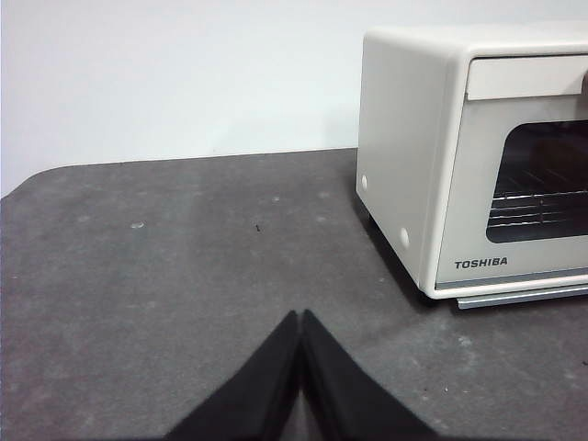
1. Tell me the distance between the camera and the oven at column 432, row 156.
Around 283mm.
2. The spot at column 243, row 47 vs the spot at column 182, row 425: is the first one nearer the camera?
No.
3. Distance of the spot at column 533, row 410 from the lens?
Around 261mm.
